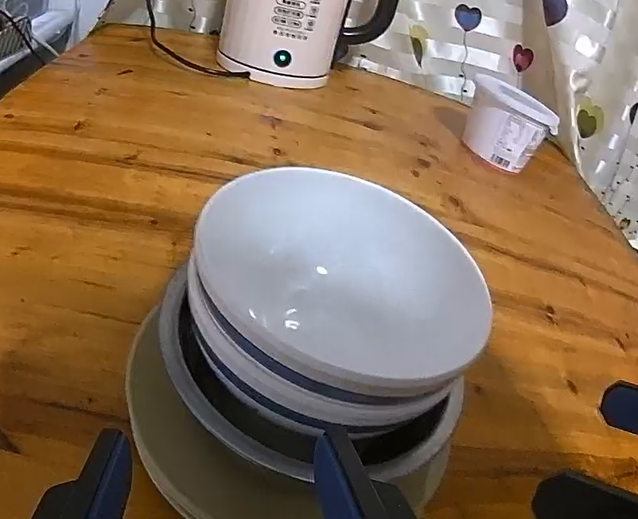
The spot at pixel (x=455, y=201) has a depth from the camera of 45.8 centimetres.
Taking depth into account, the spot at pixel (x=152, y=68) and the spot at pixel (x=630, y=366) are 57.5 centimetres apart.
The range from the camera to the spot at pixel (x=243, y=417) is 15.0 centimetres.
Between the spot at pixel (x=284, y=453) and the spot at pixel (x=562, y=118), the one closer to the camera is the spot at pixel (x=284, y=453).
The spot at pixel (x=152, y=68) has a depth from the camera of 51.1 centimetres.
